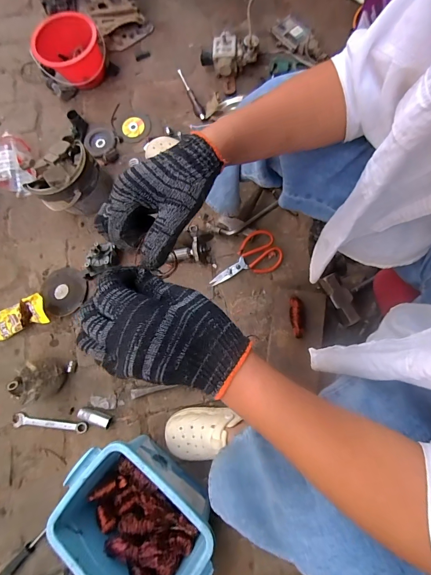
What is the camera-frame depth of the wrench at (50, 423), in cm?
72.2
